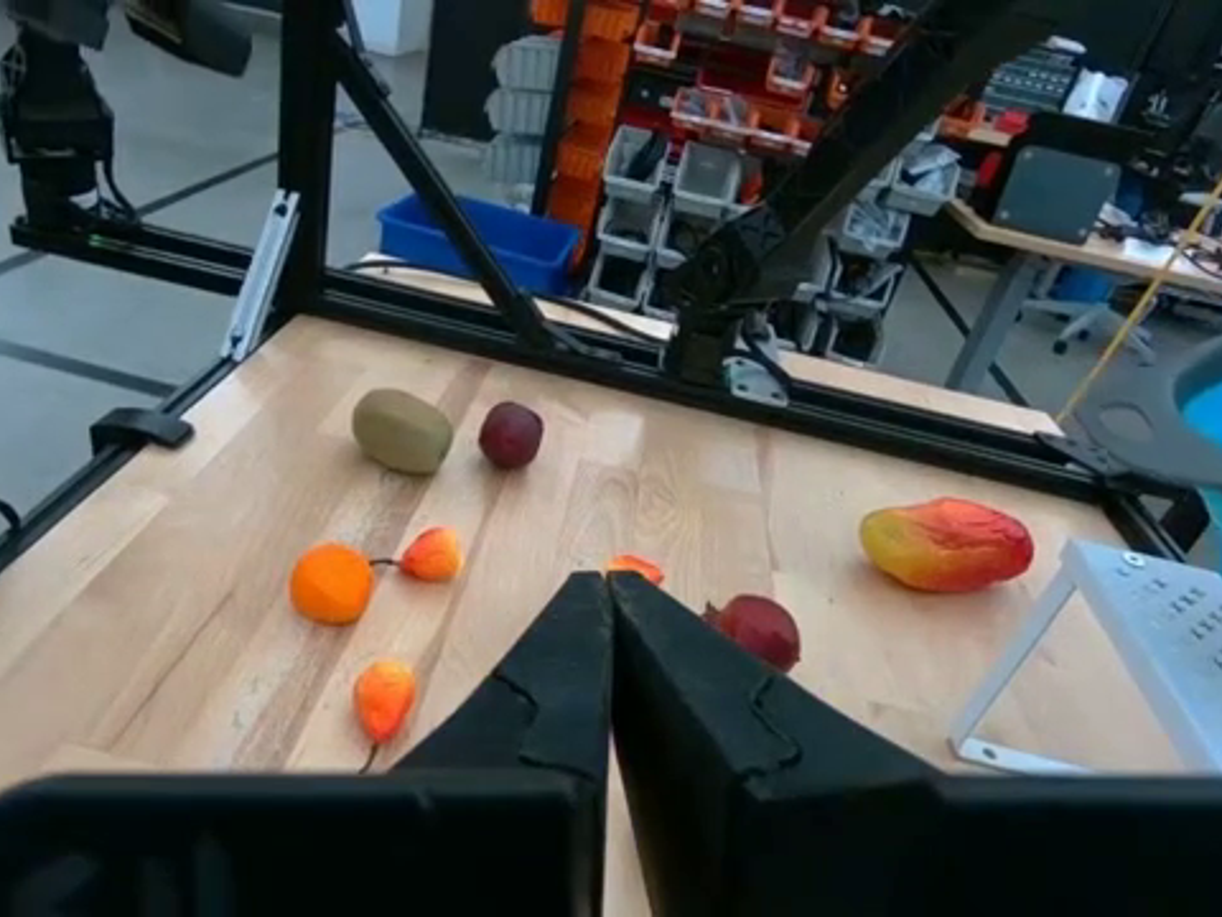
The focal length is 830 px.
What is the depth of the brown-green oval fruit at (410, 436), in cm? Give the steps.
Real size ~ 6.8 cm
Edges: (355, 408), (443, 453)
Size in pixels = sqrt((443 - 355)**2 + (453 - 408)**2) = 99 px
Depth = focal length * real size / size in pixels = 830 * 6.8 / 99 = 57.0 cm
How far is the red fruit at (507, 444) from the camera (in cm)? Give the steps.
Real size ~ 4.4 cm
Edges: (500, 467), (520, 407)
Size in pixels = sqrt((520 - 500)**2 + (467 - 407)**2) = 63 px
Depth = focal length * real size / size in pixels = 830 * 4.4 / 63 = 58.0 cm
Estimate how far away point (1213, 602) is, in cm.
34.7
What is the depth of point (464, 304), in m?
0.78
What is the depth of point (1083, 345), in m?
3.65
